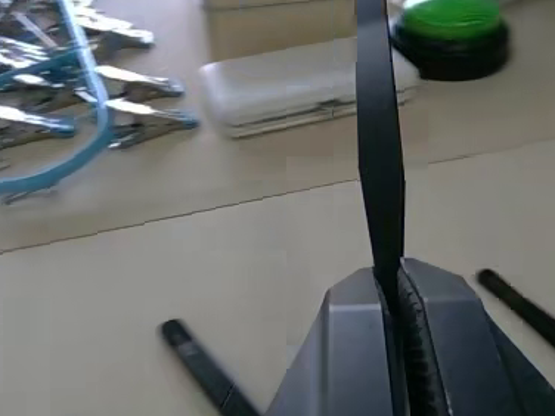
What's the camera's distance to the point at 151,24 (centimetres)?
That's 45.6 cm.
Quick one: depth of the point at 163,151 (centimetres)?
Its depth is about 32.1 cm.
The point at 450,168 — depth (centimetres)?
I'd say 28.4 cm.
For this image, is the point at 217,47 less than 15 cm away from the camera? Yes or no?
No
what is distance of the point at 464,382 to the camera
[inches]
2.5 in.
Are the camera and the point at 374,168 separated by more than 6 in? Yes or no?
No
